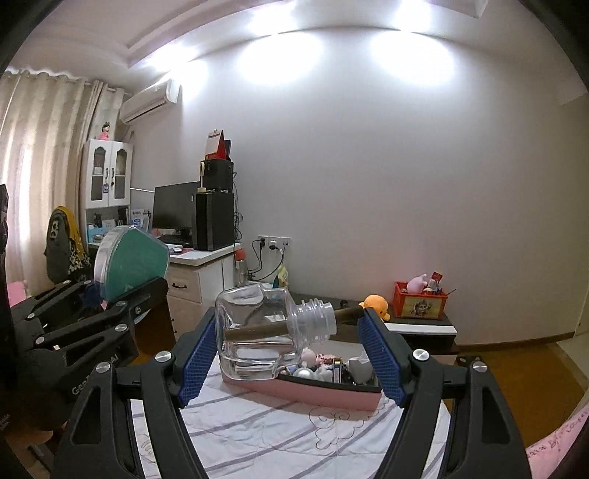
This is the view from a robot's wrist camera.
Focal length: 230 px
(1) I'd like to know which is nearer the camera: point (x=129, y=110) or point (x=416, y=167).
Solution: point (x=416, y=167)
(2) Please tell me the depth of point (x=378, y=336) as seen from the camera. Measure in cm. Digits only.
Solution: 8
(3) For point (x=425, y=306) and point (x=117, y=218), whose distance to the camera is larger?
Solution: point (x=117, y=218)
(4) What distance is there between point (x=134, y=131) and point (x=129, y=110)? Measure in cm. Digits only.
Solution: 28
(5) How far away does point (x=134, y=131) sit from the point where this was shot? Measure in cm. Digits only.
Solution: 183
